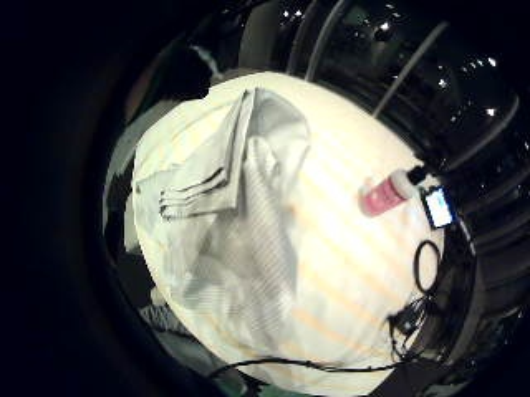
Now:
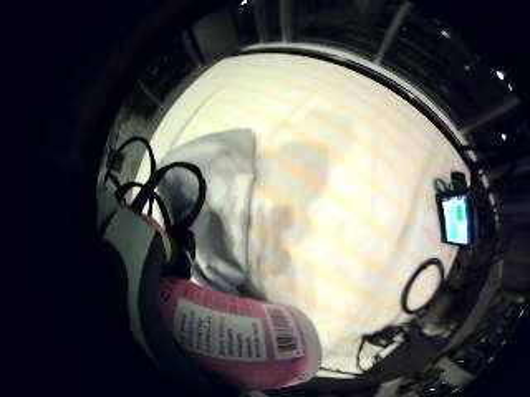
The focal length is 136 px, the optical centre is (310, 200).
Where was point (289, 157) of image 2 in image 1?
[334, 145]
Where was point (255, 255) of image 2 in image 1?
[300, 199]
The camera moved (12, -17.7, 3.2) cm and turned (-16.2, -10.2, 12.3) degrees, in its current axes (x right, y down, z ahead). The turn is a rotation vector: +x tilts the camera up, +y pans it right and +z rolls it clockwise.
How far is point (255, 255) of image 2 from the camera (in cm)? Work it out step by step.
Match in image 1: (300, 199)
Lens distortion: too large to triangulate
Depth ≈ 22.3 cm
